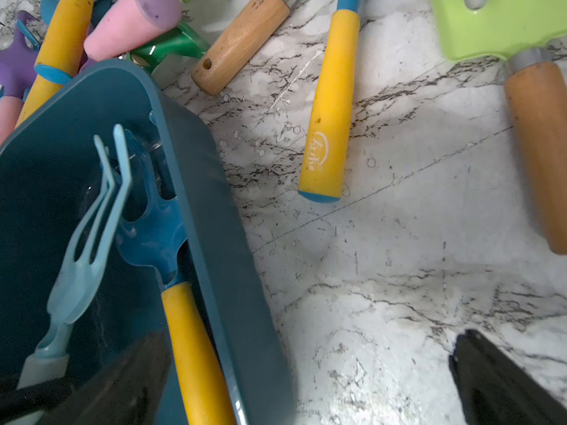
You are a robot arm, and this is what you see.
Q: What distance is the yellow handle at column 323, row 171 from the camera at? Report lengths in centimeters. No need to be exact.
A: 17 centimeters.
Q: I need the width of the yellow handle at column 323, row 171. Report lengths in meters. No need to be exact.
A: 0.02 meters.
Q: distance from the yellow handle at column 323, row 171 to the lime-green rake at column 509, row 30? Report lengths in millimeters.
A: 121 millimeters.
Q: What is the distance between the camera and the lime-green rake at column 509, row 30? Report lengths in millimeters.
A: 160 millimeters.
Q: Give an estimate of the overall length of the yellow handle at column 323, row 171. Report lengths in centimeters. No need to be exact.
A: 10 centimeters.
